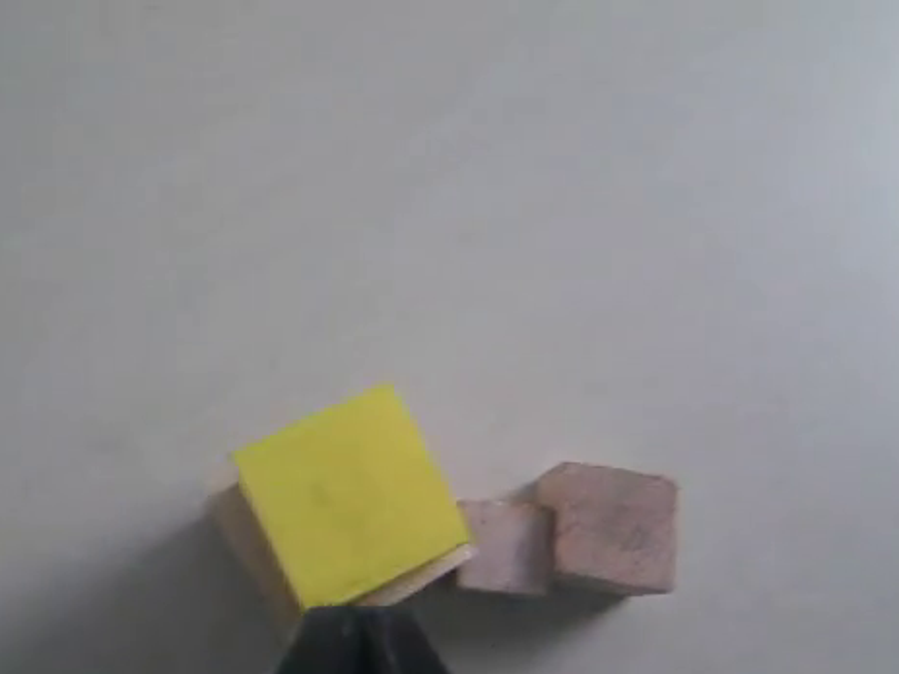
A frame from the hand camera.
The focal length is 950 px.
Question: To slide the smaller brown cube at <616, 542> horizontally in the image until it touches the yellow cube at <348, 494>, which way does the smaller brown cube at <616, 542> move, right or left? Format: JSON
Answer: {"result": "left"}

Question: Seen from the camera, is the motion left or right when the hand shifts sideways from where the smaller brown cube at <616, 542> is to where the yellow cube at <348, 494> is? Format: JSON
Answer: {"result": "left"}

